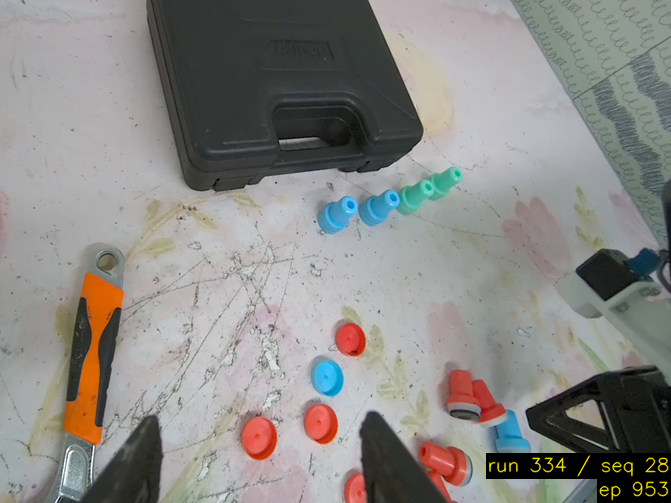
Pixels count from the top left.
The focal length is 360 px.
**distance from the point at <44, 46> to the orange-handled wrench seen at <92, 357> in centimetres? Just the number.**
25.3

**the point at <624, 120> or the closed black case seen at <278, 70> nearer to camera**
closed black case seen at <278, 70>

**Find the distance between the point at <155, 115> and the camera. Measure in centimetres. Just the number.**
30.0

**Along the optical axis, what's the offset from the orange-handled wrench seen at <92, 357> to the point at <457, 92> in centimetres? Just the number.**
32.1

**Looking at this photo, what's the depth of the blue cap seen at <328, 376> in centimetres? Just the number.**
31.5

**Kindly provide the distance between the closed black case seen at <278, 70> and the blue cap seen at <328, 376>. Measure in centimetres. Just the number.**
24.6

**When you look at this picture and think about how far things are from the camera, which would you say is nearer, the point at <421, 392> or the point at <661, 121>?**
point at <421, 392>

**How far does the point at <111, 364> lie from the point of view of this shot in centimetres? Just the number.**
23.4

